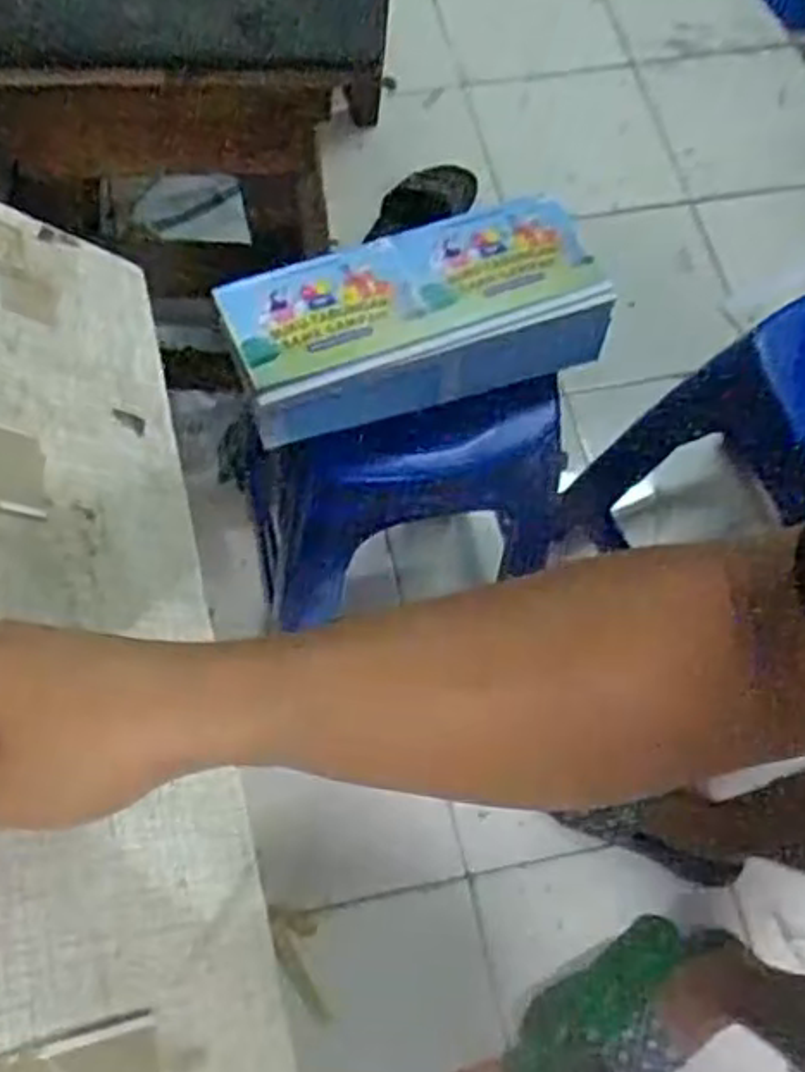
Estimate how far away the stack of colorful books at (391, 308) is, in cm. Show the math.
Endpoints: (239, 373), (597, 266)
Actual size ≈ 31.1 cm
Size in pixels = √((597 − 239)² + (373 − 266)²) = 374 px
Focal length ≈ 980 px
Distance from the camera = focal length × actual size / size in pixels = 980 × 31.1 / 374 = 81.5 cm
